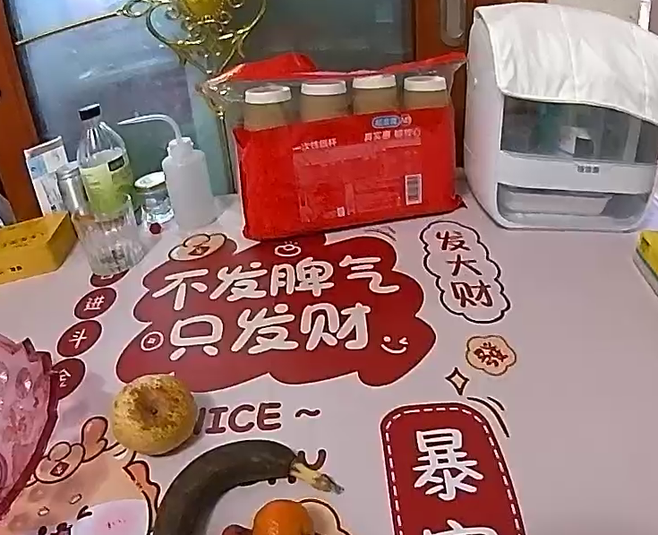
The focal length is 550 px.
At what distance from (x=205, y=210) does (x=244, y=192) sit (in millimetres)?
107

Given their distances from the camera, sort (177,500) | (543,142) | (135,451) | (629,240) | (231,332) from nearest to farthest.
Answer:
(177,500)
(135,451)
(231,332)
(543,142)
(629,240)

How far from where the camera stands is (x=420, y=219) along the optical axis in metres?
0.750

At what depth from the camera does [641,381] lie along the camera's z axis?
1.532 ft

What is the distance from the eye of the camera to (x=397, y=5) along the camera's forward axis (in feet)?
2.477

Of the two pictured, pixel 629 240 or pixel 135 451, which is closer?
pixel 135 451

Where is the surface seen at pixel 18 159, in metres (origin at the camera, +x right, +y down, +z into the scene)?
(-0.509, -0.215, 0.807)

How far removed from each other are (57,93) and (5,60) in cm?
11.1

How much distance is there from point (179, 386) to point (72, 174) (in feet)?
1.626

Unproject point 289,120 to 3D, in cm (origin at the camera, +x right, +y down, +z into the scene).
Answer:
(-4.7, -18.1, 65.1)

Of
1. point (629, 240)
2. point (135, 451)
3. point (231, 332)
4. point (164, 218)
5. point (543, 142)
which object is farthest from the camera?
point (164, 218)

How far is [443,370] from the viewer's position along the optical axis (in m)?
0.494

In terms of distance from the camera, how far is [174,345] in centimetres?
55.5

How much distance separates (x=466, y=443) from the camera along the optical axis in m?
0.419

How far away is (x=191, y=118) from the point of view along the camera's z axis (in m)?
0.848

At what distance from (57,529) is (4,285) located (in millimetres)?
476

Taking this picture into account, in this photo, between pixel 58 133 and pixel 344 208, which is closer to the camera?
pixel 344 208

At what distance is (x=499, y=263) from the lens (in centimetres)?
64.7

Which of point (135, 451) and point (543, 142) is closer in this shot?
point (135, 451)

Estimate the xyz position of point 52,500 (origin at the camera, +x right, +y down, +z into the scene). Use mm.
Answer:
(-240, 183, 393)

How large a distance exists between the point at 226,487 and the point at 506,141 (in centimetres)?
50.9

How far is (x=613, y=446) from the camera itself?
1.324 feet
